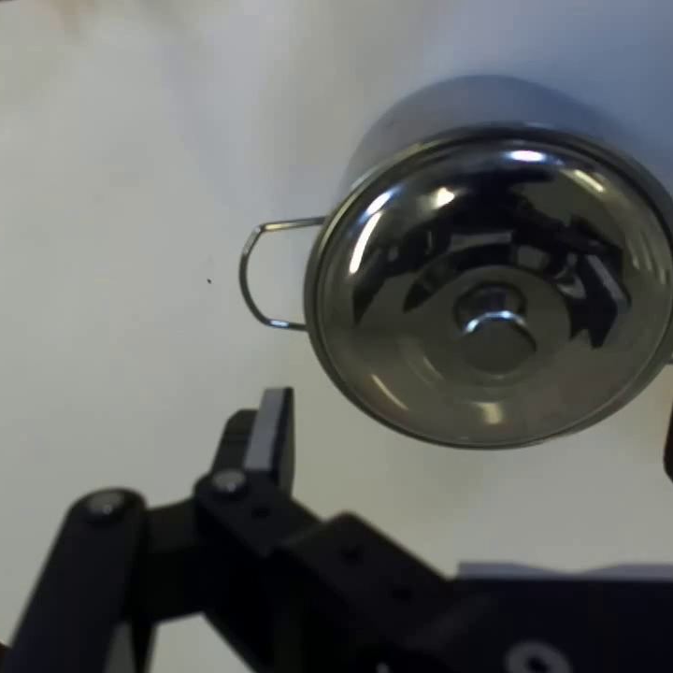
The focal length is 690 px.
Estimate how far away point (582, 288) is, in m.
0.16
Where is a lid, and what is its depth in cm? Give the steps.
Position in the image: (497, 403)
Endpoints: (461, 448), (532, 128)
Apparent span = √((532 - 461)² + (448 - 128)²) = 328 px
Physical span ≈ 8.4 cm
Depth = focal length × physical span / apparent span = 690 × 8.4 / 328 = 17.7 cm
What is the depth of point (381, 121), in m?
0.22
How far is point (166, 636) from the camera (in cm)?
38.8
